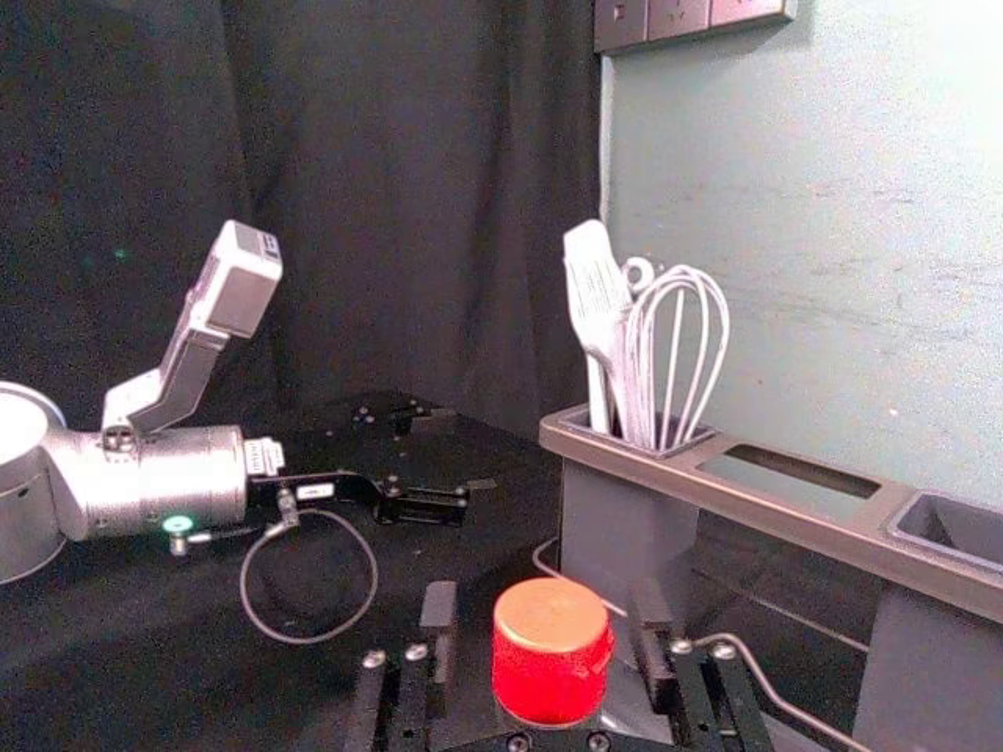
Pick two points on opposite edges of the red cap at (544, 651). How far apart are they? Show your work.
Physical size ~ 2.7 cm
Opposite edges: (494, 651), (611, 651)
Size in the image = 611 - 494 = 117 px
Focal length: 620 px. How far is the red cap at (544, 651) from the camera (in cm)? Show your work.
Depth = focal length * physical size / size in the image = 620 * 2.7 / 117 = 14.3 cm
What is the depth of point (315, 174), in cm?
75.9
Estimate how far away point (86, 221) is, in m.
0.646
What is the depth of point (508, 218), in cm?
89.3
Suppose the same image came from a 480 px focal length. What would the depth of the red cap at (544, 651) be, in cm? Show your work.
Depth = focal length * physical size / size in the image = 480 * 2.7 / 117 = 11.1 cm
